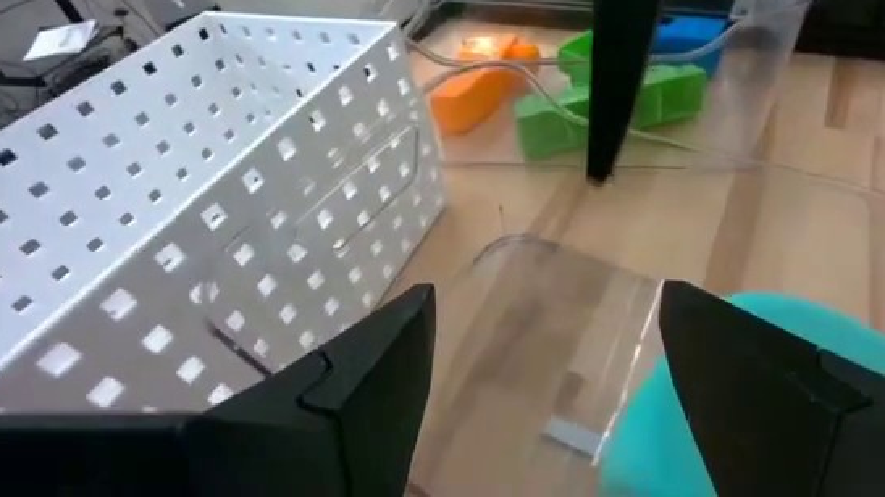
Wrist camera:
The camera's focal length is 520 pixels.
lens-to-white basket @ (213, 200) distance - 19 cm
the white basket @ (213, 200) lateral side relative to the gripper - left
